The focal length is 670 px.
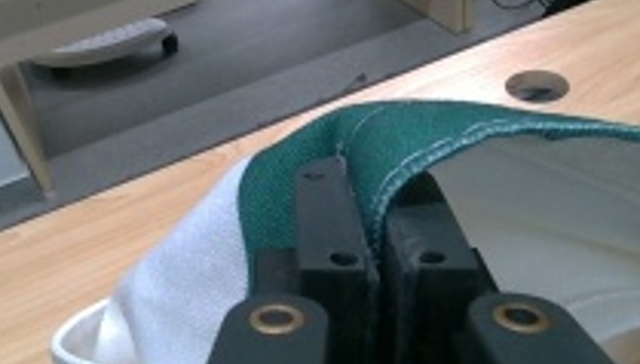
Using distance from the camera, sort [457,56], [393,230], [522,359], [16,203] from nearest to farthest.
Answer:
[522,359], [393,230], [457,56], [16,203]

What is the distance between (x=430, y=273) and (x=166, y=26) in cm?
198.8

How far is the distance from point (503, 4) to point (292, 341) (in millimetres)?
1928

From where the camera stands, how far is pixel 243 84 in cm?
178.2

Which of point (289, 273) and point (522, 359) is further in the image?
point (289, 273)

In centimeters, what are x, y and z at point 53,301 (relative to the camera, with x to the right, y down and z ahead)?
(-17.6, 7.9, 43.2)

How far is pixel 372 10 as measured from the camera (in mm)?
2016

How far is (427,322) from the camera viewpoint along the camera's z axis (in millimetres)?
81

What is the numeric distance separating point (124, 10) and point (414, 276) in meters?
1.465

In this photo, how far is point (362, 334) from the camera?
82 mm

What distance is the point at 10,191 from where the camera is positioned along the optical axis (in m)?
1.473

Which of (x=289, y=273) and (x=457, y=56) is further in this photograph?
(x=457, y=56)

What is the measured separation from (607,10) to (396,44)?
1.238 m

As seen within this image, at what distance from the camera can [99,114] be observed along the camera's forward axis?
5.779ft

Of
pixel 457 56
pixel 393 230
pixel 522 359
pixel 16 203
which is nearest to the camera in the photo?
pixel 522 359

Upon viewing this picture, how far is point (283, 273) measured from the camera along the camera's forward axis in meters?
0.090

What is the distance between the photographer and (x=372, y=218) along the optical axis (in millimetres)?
96

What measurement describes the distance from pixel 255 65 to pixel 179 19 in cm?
46.3

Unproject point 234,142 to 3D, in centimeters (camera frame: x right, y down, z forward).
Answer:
(-7.1, -3.3, 54.5)

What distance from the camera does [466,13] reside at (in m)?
1.815

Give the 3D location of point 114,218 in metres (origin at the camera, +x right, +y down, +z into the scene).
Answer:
(-0.154, 0.028, 0.491)

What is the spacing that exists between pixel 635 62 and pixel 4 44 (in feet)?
4.005

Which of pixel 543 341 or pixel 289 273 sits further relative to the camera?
pixel 289 273
